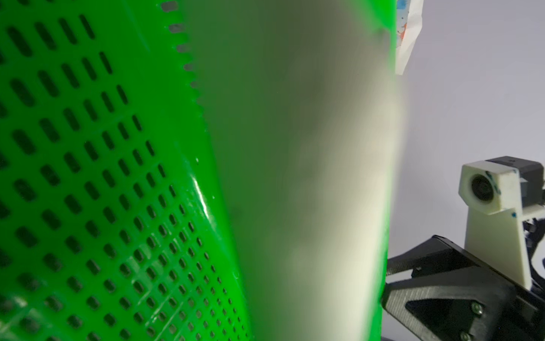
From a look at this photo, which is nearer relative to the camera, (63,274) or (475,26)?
(63,274)

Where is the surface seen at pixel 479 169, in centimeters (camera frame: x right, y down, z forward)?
(15.3, 0.0, 16.9)

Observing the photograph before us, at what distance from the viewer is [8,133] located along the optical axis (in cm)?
8.0

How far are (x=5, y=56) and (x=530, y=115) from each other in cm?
64.5

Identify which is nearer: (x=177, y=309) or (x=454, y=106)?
(x=177, y=309)

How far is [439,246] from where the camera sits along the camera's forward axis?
0.638 ft

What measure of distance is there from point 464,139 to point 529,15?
0.737ft

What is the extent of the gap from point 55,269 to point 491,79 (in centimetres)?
61.3

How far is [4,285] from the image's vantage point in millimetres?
87

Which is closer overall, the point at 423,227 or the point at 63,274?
the point at 63,274

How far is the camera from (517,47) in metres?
0.386

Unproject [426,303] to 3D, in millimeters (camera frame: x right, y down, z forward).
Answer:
(109, 87, 172)

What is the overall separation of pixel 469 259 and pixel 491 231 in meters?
0.026

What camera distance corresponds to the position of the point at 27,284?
0.089m

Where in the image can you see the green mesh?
(58, 158)

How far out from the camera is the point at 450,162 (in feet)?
1.615

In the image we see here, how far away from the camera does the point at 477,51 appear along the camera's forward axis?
0.416 metres

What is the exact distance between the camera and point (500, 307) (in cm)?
15.7
